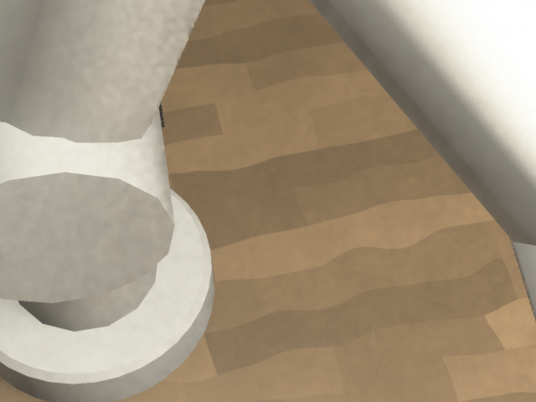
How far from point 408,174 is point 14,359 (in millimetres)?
266

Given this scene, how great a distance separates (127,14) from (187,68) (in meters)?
0.34

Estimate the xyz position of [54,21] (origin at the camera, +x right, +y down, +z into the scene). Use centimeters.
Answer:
(-8.4, -7.1, 50.7)

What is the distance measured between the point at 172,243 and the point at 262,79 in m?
0.16

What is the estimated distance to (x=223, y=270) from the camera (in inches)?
29.72

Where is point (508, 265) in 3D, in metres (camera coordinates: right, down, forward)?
(0.141, 0.038, 0.752)

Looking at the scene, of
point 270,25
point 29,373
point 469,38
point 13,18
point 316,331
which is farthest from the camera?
point 270,25

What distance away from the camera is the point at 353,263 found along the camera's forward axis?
75.5 cm

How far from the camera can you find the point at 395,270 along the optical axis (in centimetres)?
75.2

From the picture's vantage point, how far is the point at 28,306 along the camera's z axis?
69.3 centimetres

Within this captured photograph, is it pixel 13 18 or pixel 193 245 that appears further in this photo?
pixel 193 245

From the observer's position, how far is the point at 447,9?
0.39 meters

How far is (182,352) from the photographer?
2.322ft

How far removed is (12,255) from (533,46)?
0.29m

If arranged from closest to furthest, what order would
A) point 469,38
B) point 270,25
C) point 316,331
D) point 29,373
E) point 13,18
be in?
point 469,38, point 13,18, point 29,373, point 316,331, point 270,25

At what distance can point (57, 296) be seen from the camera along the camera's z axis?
628mm

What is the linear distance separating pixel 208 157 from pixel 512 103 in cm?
42.7

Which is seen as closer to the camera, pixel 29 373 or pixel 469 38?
pixel 469 38

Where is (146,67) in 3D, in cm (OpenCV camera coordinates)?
(-5.0, -5.5, 52.9)

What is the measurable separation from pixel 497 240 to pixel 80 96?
31.9 cm

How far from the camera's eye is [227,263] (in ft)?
2.48

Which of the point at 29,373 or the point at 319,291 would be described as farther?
the point at 319,291

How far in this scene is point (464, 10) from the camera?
1.270 ft
